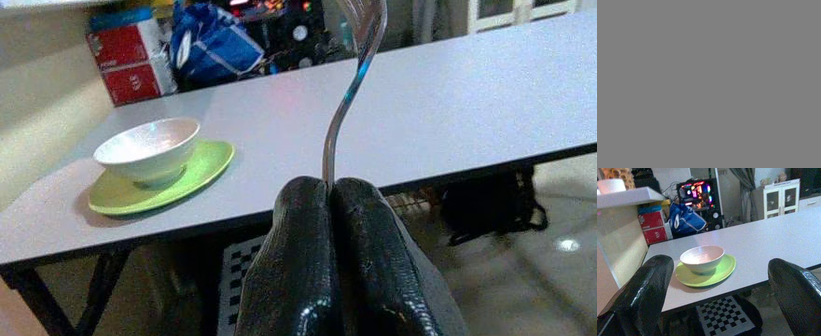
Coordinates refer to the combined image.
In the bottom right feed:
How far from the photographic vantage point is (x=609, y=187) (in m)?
0.437

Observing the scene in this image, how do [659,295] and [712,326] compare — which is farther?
[712,326]

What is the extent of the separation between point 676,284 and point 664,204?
807 millimetres

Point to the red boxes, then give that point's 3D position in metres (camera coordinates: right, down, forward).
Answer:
(652, 224), at (-0.369, -0.182, 0.977)

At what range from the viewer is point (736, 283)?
41.9 centimetres

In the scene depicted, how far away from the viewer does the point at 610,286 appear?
0.478 meters

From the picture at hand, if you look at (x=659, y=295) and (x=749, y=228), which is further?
(x=749, y=228)

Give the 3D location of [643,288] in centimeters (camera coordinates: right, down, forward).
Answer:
(-2.8, 1.6, 6.5)

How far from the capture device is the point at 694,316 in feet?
3.120

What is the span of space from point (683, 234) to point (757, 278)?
2.537 feet

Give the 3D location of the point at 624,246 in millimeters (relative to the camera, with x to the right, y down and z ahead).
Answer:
(-353, -22, 620)

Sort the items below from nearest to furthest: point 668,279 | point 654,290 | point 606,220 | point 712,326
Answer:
point 654,290 → point 668,279 → point 606,220 → point 712,326

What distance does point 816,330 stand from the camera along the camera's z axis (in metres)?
0.062

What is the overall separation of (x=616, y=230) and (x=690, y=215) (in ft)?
1.947

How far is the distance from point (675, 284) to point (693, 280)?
5.9cm

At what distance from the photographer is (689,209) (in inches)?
44.50

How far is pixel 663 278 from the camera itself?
8.5 cm

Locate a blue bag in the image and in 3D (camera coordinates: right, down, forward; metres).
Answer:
(686, 220), at (-0.162, -0.223, 1.073)

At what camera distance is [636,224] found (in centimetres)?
88.4
